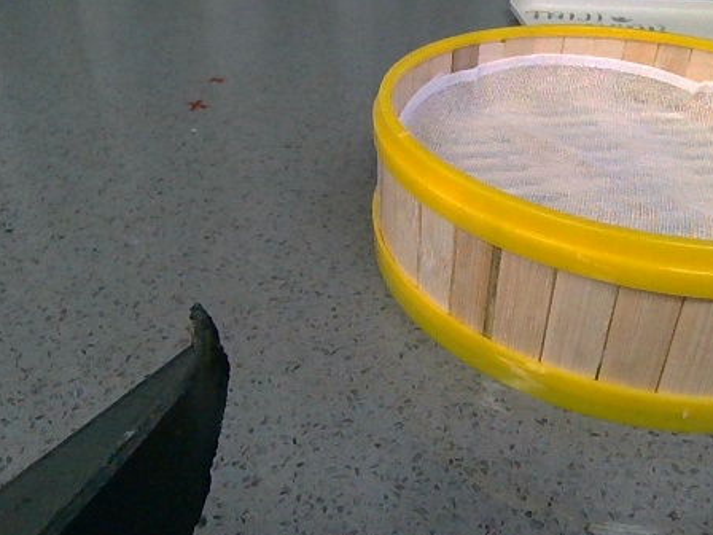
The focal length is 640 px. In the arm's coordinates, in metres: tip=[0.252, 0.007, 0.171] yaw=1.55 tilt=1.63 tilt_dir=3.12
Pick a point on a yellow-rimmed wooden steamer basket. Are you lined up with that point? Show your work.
Yellow-rimmed wooden steamer basket: pixel (615, 322)
Where the gripper would land if lowered vertically: below the image
Offset right in the image ≈ 0.046 m
Offset up in the image ≈ 0.067 m
Image right, in the arm's axes = (cos(yaw), sin(yaw)) = (cos(1.55), sin(1.55)) = (0.021, 1.000)
Image up, in the arm's axes = (-sin(yaw), cos(yaw)) = (-1.000, 0.021)
Move = offset right · image right + offset up · image up = 0.046 · (0.021, 1.000) + 0.067 · (-1.000, 0.021) = (-0.066, 0.047) m
Target = tip + move = (0.252, 0.007) + (-0.066, 0.047) = (0.186, 0.054) m
Length of the move = √((-0.066)² + 0.047²) = 0.081 m
Lined up (within 0.02 m)? 0.081 ≥ 0.02, so no
